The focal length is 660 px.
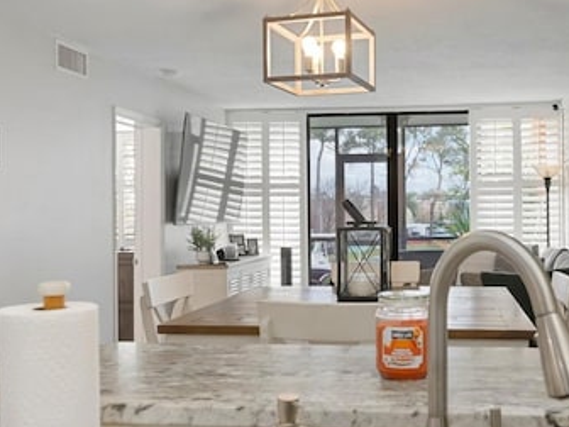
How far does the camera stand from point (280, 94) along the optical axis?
6.52 meters

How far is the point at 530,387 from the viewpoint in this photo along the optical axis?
3.41 ft

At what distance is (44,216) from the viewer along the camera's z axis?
14.4ft

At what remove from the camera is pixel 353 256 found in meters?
2.76

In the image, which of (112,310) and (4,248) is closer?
(4,248)

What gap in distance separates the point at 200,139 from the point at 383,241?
3.77 m

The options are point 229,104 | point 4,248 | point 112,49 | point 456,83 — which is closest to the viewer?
point 4,248

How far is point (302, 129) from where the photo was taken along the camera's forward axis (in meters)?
7.46

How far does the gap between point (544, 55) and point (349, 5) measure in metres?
1.85

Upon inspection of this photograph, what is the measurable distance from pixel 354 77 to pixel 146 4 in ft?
5.28

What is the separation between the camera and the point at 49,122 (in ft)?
14.6

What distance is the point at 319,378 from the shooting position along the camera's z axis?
1.15 meters

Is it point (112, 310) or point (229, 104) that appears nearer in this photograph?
point (112, 310)

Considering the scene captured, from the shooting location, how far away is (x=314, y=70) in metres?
2.85

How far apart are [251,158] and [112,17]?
11.8ft

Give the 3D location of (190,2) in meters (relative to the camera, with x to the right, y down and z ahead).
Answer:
(-0.51, -1.17, 3.76)

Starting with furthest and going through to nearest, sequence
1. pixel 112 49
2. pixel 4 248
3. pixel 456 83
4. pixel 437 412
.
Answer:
pixel 456 83 → pixel 112 49 → pixel 4 248 → pixel 437 412

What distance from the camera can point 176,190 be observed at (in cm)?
612

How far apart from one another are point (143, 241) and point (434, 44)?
2.95 metres

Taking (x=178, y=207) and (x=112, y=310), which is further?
(x=178, y=207)

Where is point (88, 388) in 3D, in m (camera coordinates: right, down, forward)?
(-0.25, 0.23, 0.91)

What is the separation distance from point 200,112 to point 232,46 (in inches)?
90.2

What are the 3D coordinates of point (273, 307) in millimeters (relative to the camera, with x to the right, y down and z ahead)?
(-31, 302, 2162)
